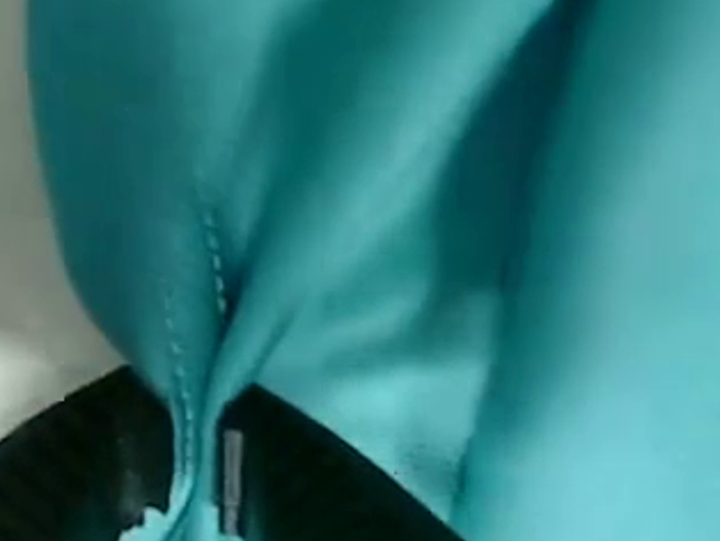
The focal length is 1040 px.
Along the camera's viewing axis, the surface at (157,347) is 4.9 in out.
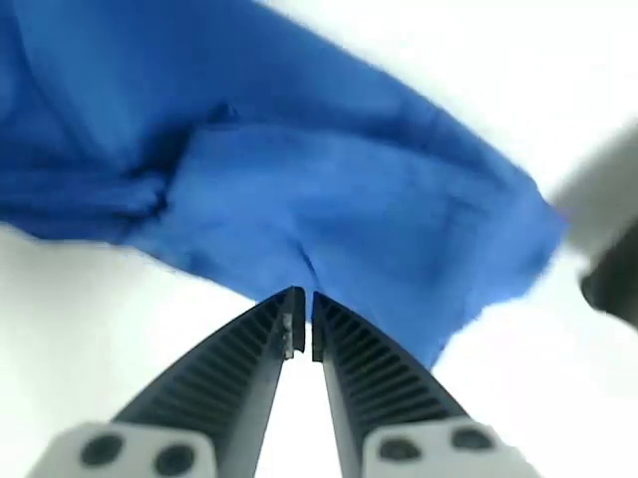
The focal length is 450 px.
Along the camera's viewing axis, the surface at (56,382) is 8.9 in out.
